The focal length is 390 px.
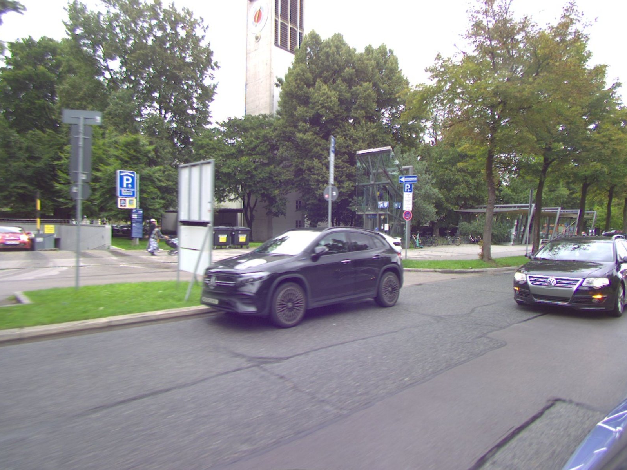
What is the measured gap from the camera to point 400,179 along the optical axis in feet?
57.0

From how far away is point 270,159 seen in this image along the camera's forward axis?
38953 millimetres

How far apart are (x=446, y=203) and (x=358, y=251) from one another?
38.2 meters

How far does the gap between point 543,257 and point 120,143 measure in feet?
78.5

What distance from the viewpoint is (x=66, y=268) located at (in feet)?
45.2

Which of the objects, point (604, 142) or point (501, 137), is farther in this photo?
point (604, 142)

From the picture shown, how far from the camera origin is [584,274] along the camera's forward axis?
7306mm

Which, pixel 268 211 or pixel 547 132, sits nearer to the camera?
pixel 547 132

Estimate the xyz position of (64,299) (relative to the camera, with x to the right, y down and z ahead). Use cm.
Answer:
(-472, 117, 719)

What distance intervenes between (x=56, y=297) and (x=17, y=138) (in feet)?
149

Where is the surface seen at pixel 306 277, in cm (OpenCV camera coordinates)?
(-12, 68, 644)

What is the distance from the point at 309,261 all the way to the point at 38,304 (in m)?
4.77

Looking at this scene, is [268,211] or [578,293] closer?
[578,293]

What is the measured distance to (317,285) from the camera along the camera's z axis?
666 cm

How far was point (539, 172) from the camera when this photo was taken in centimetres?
2116

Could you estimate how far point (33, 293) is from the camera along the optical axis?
7777 mm

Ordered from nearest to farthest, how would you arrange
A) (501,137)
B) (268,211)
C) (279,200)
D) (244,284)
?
1. (244,284)
2. (501,137)
3. (279,200)
4. (268,211)

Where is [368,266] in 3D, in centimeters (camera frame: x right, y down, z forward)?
(105, 59, 752)

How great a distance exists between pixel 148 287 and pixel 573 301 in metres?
8.58

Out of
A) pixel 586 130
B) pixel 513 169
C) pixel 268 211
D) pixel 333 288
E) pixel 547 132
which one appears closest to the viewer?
pixel 333 288

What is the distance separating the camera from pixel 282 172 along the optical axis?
3529cm

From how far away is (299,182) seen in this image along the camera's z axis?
3577 centimetres

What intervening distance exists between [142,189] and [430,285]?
19.8 m
